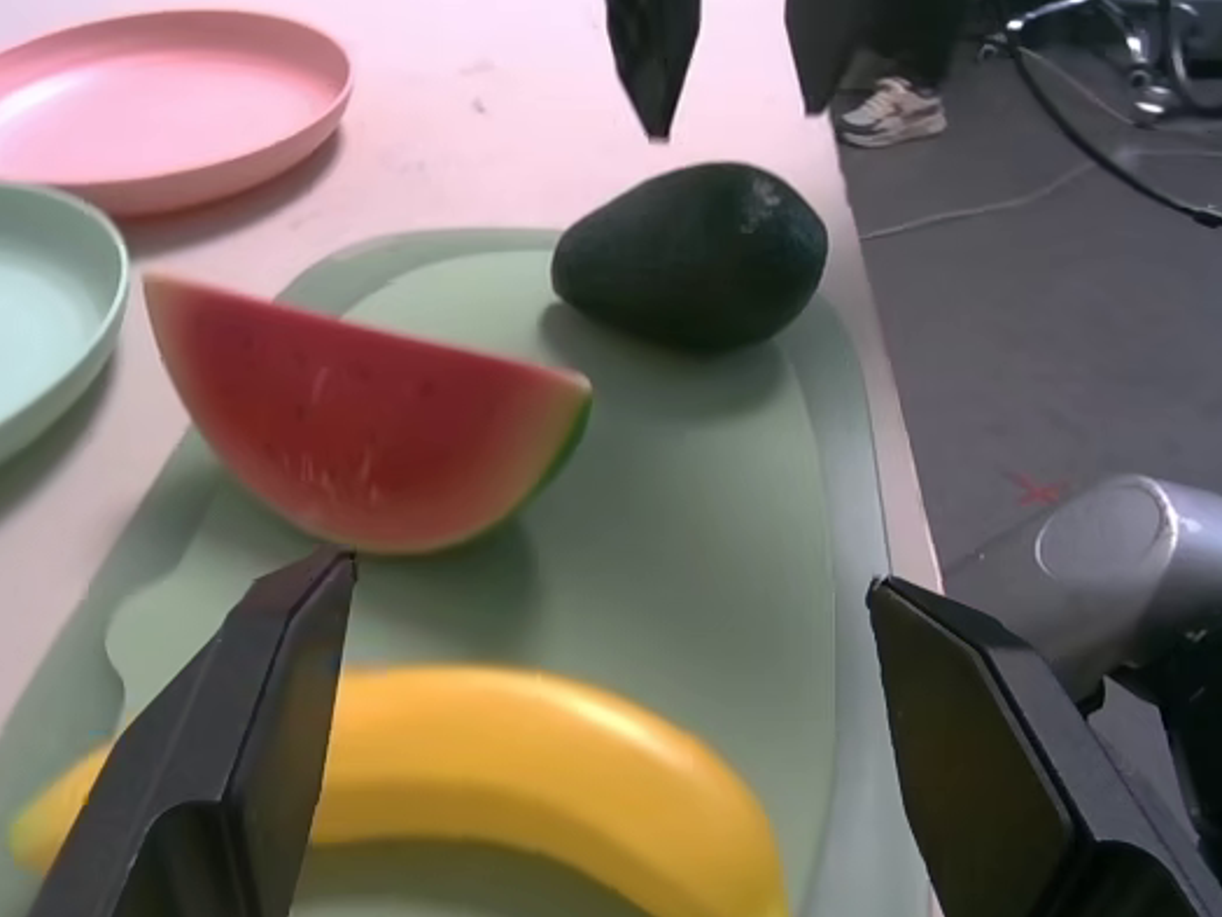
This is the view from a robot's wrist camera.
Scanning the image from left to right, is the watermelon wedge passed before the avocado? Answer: yes
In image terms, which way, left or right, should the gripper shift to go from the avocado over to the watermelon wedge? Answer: left
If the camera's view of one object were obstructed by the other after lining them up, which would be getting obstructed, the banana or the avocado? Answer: the avocado
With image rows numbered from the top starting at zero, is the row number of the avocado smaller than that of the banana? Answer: yes
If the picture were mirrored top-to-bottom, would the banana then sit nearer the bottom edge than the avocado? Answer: no
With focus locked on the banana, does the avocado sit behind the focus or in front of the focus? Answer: behind the focus
